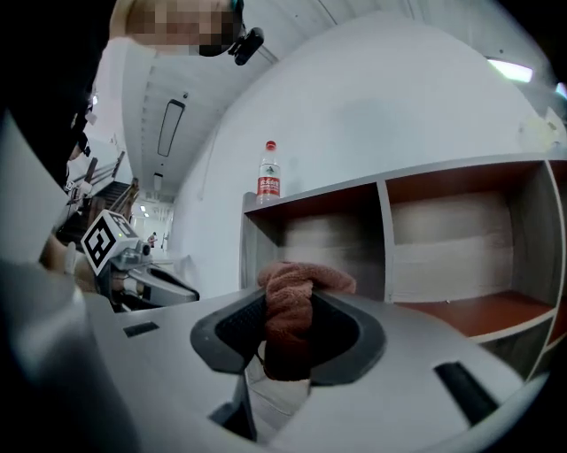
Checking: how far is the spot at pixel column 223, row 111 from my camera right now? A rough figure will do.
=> 55 inches
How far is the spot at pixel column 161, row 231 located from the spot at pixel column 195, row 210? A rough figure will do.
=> 124 inches
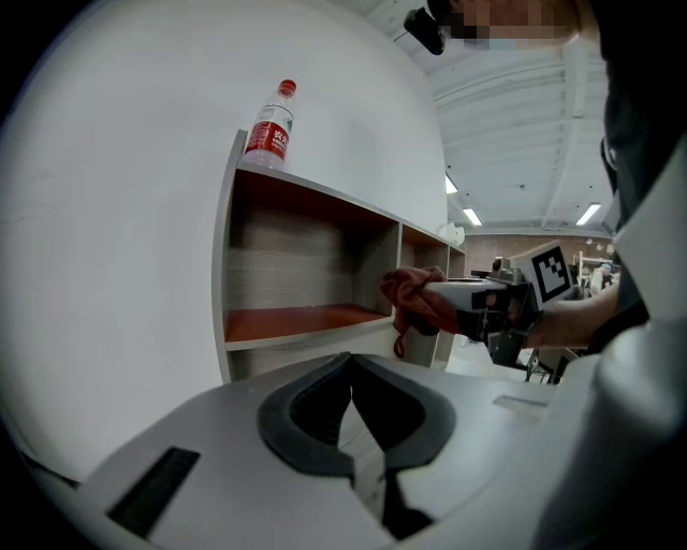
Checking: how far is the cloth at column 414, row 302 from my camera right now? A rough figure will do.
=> 7 inches
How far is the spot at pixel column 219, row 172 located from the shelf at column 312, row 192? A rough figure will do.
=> 8 inches
